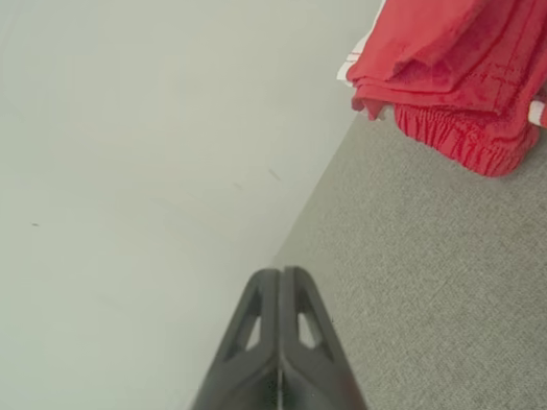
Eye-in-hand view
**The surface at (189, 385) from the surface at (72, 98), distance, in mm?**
428

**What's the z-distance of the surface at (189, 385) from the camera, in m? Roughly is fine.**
0.75

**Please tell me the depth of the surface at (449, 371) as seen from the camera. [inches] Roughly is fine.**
9

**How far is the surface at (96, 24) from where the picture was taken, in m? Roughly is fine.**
0.56

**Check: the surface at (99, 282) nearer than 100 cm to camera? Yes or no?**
Yes.

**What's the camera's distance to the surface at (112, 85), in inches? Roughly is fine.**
23

